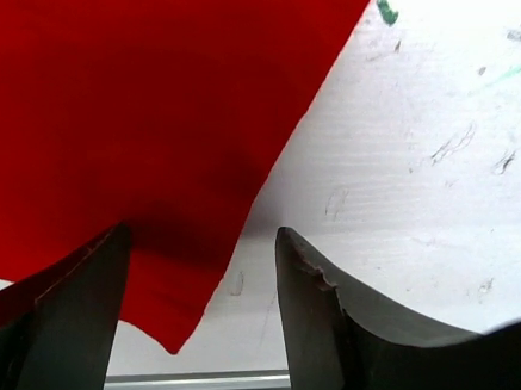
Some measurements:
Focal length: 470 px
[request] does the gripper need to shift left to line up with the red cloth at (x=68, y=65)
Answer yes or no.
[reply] Yes
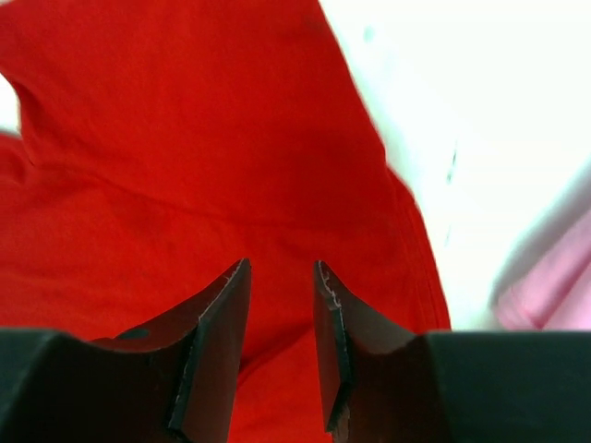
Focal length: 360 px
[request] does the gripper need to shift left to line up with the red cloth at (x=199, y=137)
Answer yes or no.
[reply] Yes
